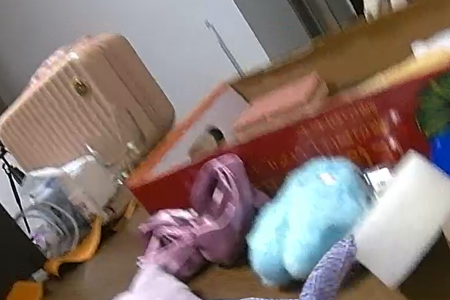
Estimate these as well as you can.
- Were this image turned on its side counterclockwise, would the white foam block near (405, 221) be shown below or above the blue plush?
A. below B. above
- B
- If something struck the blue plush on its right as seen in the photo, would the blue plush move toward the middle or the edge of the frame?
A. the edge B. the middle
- B
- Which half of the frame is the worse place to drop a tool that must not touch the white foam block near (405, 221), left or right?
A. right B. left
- A
